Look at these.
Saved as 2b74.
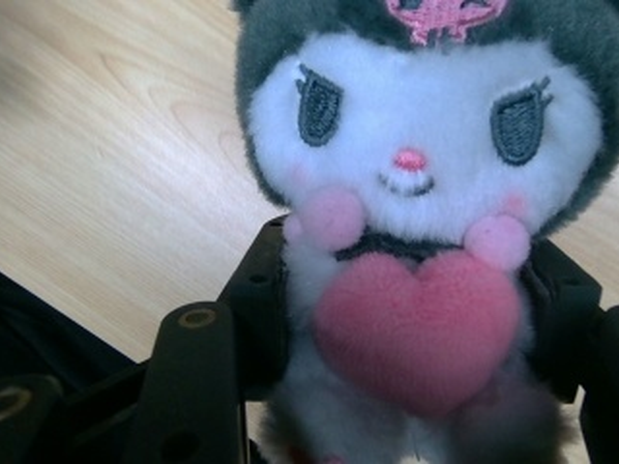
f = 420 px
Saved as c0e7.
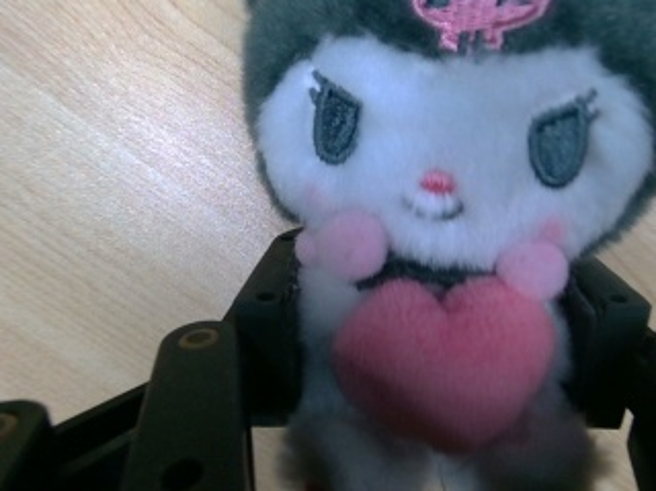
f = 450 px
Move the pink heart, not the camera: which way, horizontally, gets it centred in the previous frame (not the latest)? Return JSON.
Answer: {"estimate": "left"}
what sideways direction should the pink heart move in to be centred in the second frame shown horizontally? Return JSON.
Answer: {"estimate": "left"}
